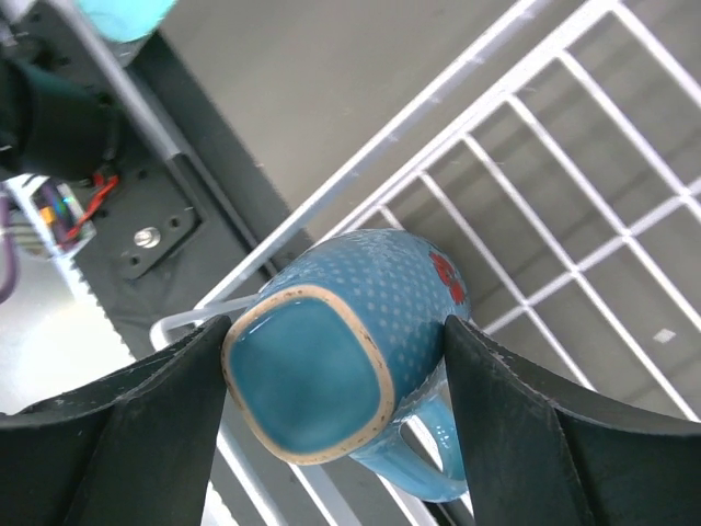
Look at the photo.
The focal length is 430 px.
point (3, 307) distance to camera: 33.0 cm.
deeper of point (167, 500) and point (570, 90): Point (570, 90).
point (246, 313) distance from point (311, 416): 3.6 cm.
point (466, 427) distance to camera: 12.2 cm.
